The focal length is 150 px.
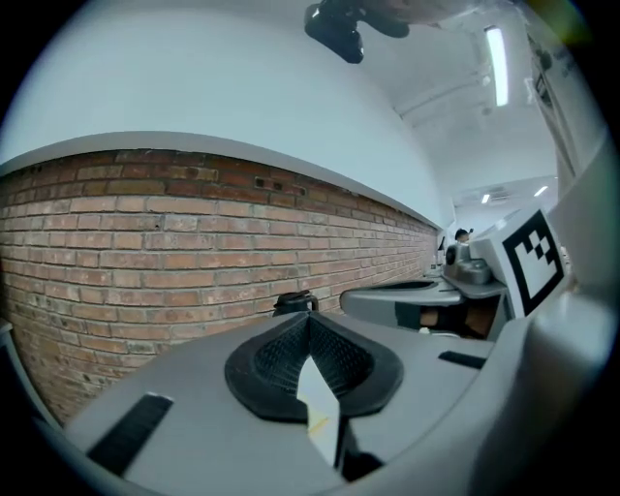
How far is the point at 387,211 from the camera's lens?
1.055 meters

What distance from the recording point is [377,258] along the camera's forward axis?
3.082ft

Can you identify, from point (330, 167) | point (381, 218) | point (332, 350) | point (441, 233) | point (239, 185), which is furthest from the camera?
point (441, 233)

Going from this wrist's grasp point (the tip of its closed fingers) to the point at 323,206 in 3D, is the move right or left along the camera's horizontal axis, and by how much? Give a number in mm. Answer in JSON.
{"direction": "right", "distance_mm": 57}

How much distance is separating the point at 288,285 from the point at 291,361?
0.496 meters

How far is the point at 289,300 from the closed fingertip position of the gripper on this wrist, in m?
0.332

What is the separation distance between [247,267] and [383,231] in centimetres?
93.3

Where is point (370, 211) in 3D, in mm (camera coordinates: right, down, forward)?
(403, -227, 913)

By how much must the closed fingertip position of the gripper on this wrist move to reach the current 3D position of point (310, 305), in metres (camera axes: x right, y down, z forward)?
(-0.005, 0.163, 0.395)

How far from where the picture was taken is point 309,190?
25.24 inches

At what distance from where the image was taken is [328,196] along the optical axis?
0.708 metres

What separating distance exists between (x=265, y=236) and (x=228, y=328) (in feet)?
1.166

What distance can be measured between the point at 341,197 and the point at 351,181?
0.433 ft

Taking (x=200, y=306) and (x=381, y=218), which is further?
(x=381, y=218)

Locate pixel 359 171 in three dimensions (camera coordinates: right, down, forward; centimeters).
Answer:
(24.6, -36.3, 65.1)

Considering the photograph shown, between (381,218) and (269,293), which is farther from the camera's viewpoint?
(381,218)

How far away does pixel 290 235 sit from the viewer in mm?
582

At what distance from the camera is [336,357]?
75 millimetres

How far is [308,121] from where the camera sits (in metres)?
0.483

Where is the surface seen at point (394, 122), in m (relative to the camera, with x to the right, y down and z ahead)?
(0.900, -1.308, 1.140)

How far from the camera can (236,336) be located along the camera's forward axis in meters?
0.073

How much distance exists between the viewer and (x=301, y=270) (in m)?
0.605

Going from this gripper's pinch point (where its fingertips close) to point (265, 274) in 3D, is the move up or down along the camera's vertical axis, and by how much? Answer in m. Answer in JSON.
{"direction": "down", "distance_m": 0.052}

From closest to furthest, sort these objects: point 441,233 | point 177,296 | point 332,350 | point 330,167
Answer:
point 332,350, point 177,296, point 330,167, point 441,233

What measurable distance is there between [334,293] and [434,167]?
3.500 meters

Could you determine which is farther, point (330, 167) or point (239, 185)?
point (330, 167)

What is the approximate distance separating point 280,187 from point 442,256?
3.201 m
